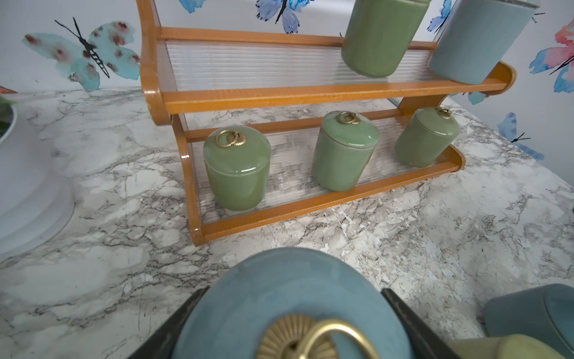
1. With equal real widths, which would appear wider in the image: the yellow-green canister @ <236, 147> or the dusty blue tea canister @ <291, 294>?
the dusty blue tea canister
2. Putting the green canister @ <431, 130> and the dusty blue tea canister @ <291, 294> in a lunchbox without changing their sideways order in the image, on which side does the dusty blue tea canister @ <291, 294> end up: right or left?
left
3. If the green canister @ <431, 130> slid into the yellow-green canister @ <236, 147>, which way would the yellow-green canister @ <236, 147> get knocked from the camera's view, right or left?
left
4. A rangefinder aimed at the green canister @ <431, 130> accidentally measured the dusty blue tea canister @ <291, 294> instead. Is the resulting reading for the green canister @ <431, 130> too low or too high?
too low
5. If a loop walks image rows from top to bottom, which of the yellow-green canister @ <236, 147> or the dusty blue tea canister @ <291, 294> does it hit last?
the dusty blue tea canister
